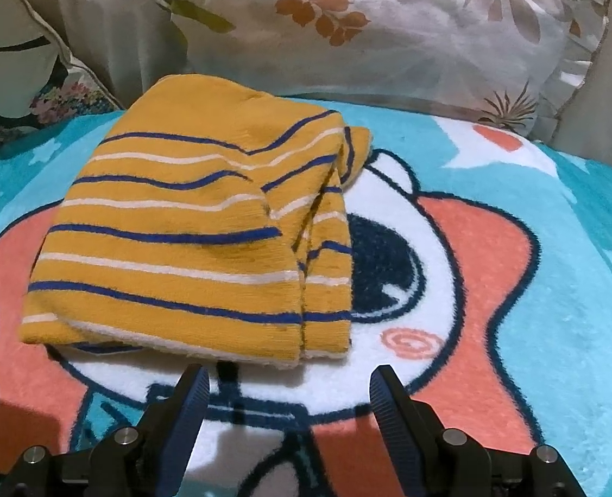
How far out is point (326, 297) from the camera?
0.174 m

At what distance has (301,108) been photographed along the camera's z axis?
0.247 m

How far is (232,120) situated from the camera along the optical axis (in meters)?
0.229

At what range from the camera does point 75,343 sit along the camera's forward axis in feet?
0.513

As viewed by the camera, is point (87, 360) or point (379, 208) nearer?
point (87, 360)

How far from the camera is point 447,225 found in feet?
0.798

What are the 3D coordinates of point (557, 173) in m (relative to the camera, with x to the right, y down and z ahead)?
(0.281, -0.091, 0.288)

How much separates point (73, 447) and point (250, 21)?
1.238ft

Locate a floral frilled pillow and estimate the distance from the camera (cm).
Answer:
(376, 7), 23.8 cm

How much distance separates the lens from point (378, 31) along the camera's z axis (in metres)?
0.256

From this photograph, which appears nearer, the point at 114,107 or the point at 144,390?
the point at 144,390

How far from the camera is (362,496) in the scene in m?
0.139

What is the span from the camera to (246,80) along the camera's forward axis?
33.3 cm

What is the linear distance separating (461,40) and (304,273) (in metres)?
0.272

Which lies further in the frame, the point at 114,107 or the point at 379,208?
the point at 114,107

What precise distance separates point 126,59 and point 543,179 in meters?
0.520

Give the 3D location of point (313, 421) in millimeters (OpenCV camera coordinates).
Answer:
(5, 94, 165)

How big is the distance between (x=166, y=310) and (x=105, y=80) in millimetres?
429
